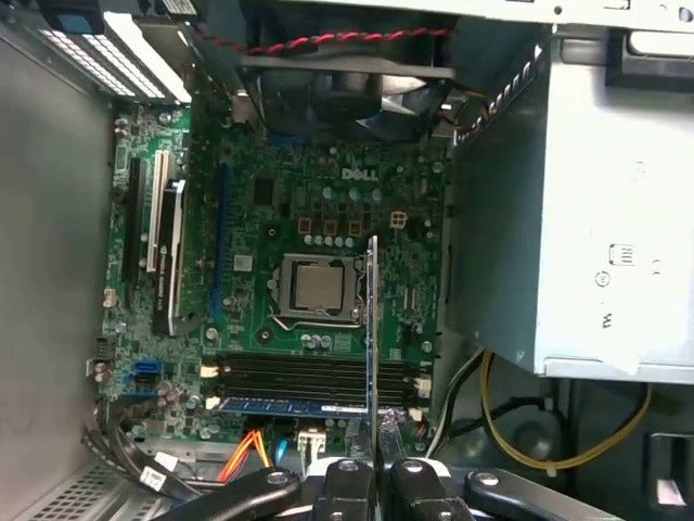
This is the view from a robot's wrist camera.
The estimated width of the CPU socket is 5.9 centimeters.
